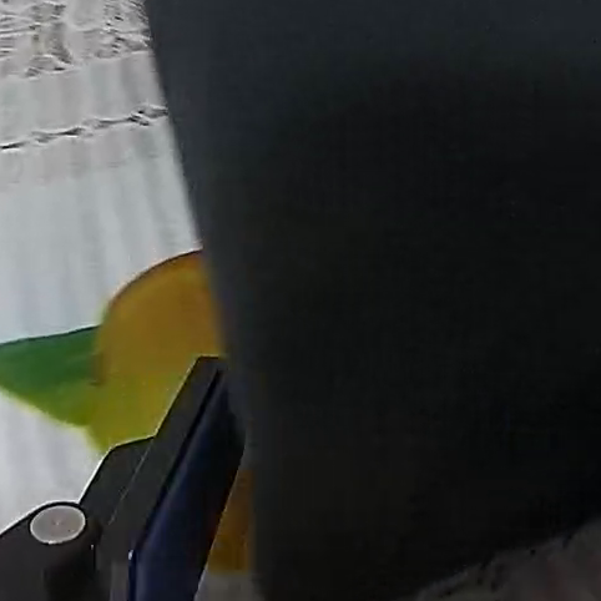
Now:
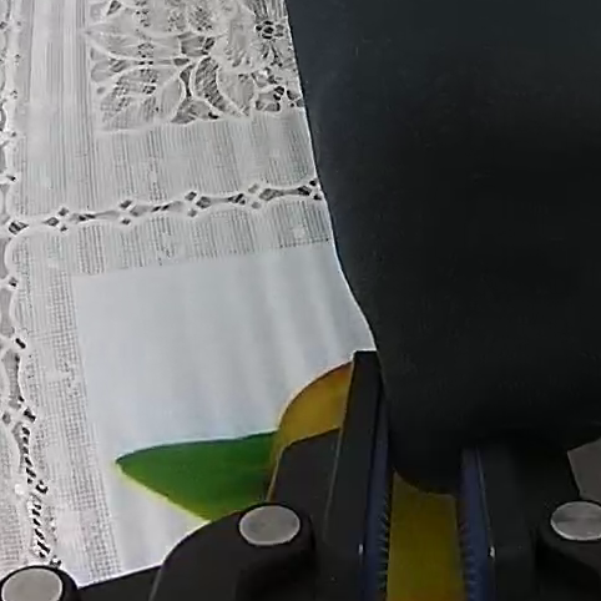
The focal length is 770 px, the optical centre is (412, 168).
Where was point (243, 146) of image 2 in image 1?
[83, 88]
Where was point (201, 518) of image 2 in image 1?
[30, 405]
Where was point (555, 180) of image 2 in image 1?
moved
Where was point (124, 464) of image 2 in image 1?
out of view
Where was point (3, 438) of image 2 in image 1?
out of view
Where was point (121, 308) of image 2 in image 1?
out of view
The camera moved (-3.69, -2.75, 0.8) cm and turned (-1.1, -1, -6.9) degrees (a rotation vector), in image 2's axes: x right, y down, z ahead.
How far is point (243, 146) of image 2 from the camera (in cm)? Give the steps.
Same point in image 1: (83, 88)
Lens distortion: too large to triangulate
Depth ≈ 17.1 cm
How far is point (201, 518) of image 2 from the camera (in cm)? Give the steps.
Same point in image 1: (30, 405)
Lens distortion: too large to triangulate
Depth ≈ 12.0 cm
